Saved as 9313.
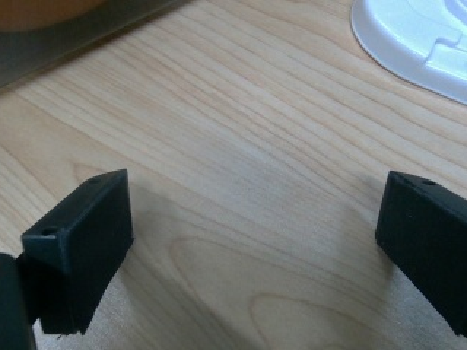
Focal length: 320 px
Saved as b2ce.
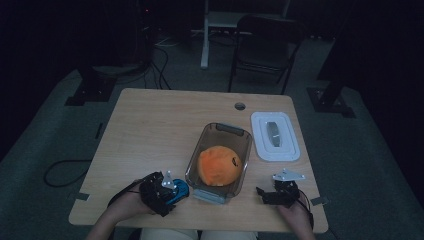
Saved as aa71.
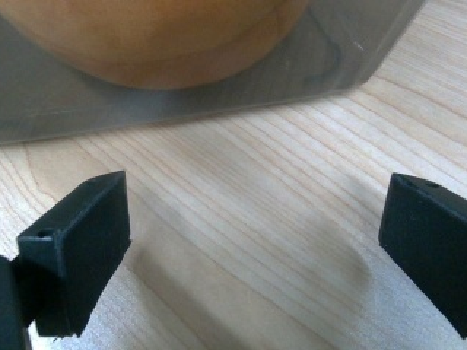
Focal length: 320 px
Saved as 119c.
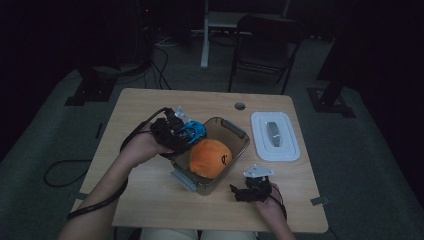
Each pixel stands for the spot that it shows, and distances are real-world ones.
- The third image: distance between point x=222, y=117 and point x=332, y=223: 6.2 cm.
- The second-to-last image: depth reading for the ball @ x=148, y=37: 8.8 cm.
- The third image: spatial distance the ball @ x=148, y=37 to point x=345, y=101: 9.2 cm.
